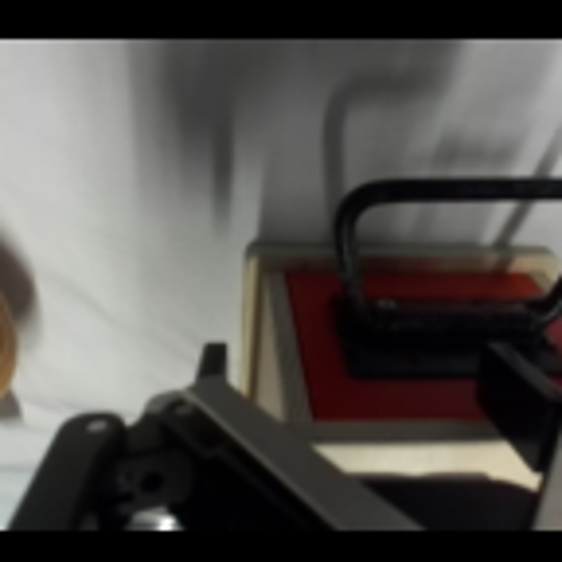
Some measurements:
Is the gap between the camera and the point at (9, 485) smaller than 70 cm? Yes.
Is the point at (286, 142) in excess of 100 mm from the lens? Yes.
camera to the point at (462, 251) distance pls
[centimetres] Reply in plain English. In camera coordinates, the point at (462, 251) has a depth of 23.3 cm.
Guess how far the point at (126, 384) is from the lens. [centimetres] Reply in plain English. From the lens, the point at (126, 384) is about 27.3 cm away.
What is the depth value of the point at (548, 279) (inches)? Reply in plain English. The distance between the lens and the point at (548, 279) is 9.0 in.
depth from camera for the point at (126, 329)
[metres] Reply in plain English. The camera sees the point at (126, 329) at a depth of 0.249 m.
